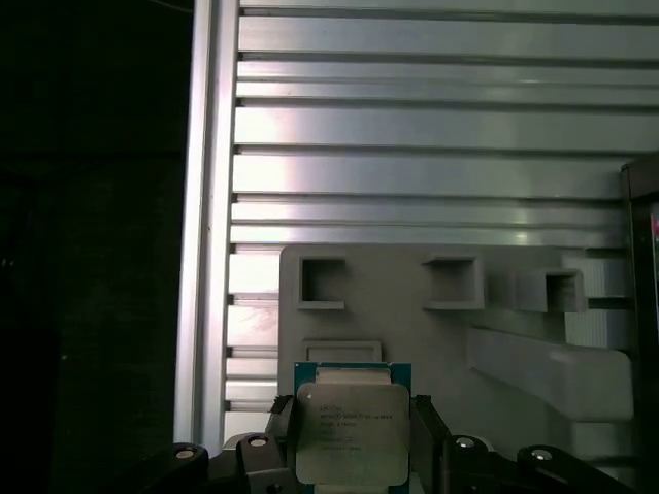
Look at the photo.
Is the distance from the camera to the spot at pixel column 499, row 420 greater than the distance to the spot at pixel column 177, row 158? No.
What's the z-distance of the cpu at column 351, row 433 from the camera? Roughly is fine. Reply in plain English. Depth: 15 cm.
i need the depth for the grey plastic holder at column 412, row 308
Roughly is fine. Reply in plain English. Looks like 31 cm.
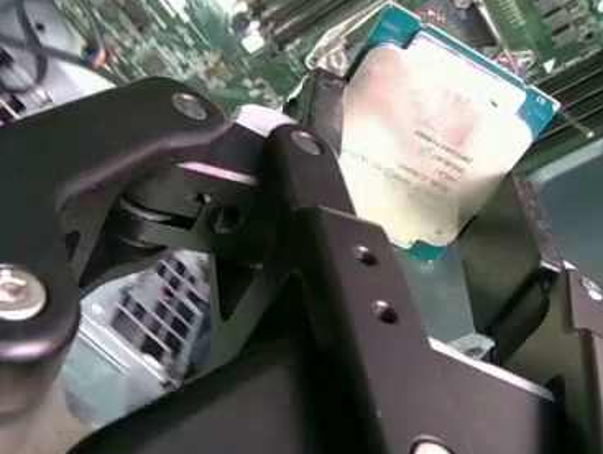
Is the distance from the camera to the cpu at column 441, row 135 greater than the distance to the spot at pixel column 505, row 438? Yes.
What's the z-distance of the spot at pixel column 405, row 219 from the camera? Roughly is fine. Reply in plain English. Depth: 16 cm.
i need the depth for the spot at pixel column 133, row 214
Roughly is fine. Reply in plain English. Looks like 10 cm.
